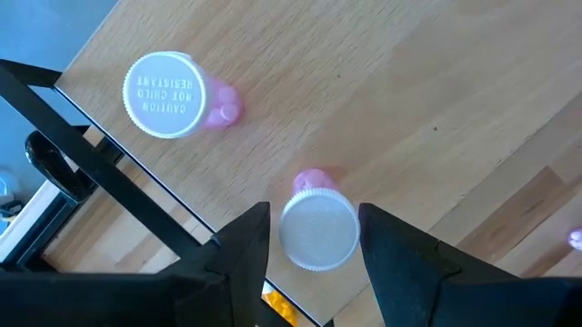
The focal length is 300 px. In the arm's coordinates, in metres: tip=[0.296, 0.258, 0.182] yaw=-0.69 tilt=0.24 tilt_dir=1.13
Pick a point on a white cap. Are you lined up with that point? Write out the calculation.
White cap: pixel (320, 222)
Spot straight below the gripper: (319, 217)
Gap right in the picture ~ 0.000 m
Gap up in the picture ~ 0.004 m
Picture right, in the arm's axes = (cos(yaw), sin(yaw)) = (cos(-0.69), sin(-0.69)) = (0.771, -0.637)
Picture up, in the arm's axes = (-sin(yaw), cos(yaw)) = (0.637, 0.771)
Move = gap right * picture right + gap up * picture up = 0.000 * (0.771, -0.637) + 0.004 * (0.637, 0.771) = (0.003, 0.003) m
Target = tip + move = (0.296, 0.258) + (0.003, 0.003) = (0.299, 0.261) m
Length of the move = sqrt(0.003**2 + 0.003**2) = 0.004 m
Lined up (within 0.02 m)? 0.004 < 0.02, so yes
